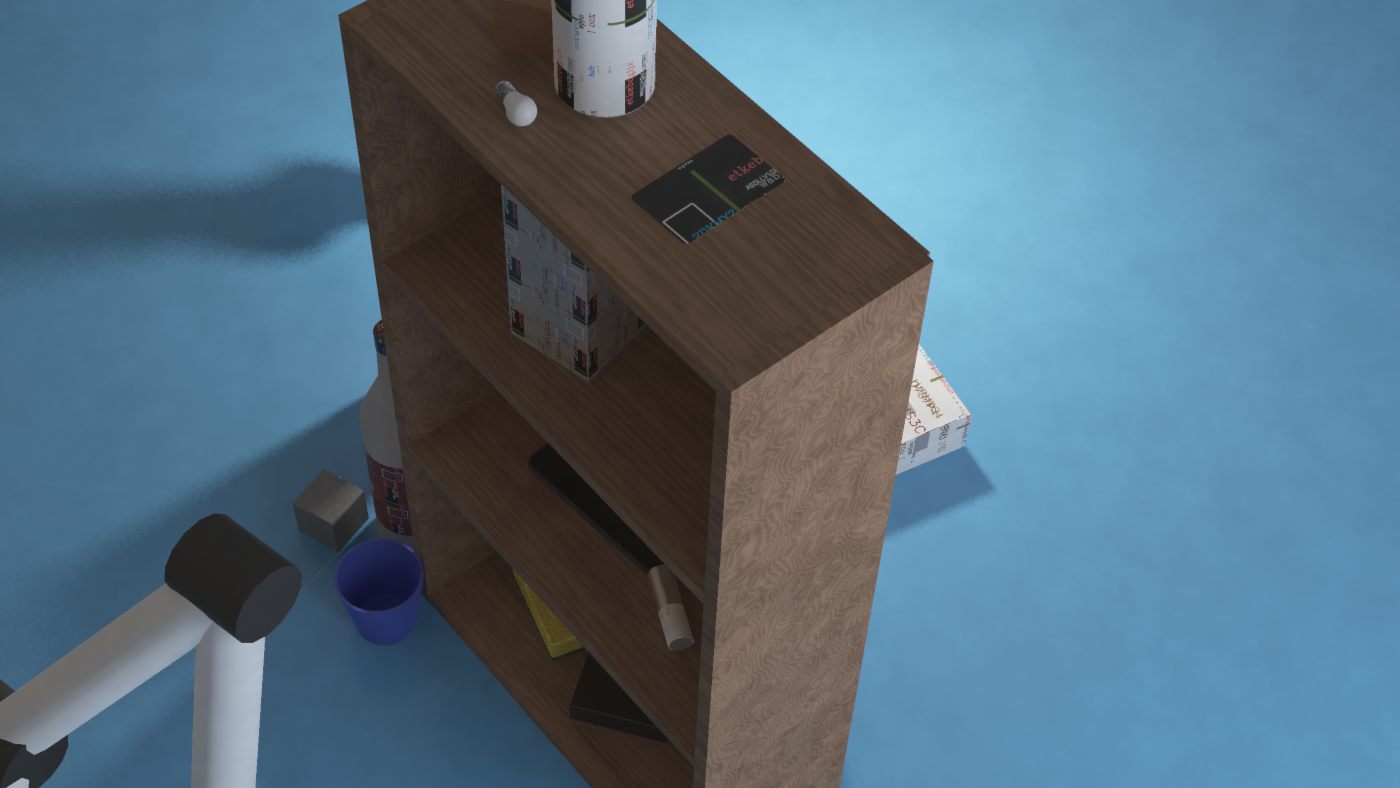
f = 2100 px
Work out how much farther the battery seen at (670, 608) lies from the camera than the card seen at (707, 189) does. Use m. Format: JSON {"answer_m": 0.35}
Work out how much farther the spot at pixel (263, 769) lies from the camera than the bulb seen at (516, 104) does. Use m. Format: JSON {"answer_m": 0.54}
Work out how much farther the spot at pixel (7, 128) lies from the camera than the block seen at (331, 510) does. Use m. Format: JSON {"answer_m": 0.36}
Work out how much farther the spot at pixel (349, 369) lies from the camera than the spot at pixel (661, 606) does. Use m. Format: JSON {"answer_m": 0.48}
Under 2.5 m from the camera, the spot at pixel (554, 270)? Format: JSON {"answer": true}
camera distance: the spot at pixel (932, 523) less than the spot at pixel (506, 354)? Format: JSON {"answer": false}
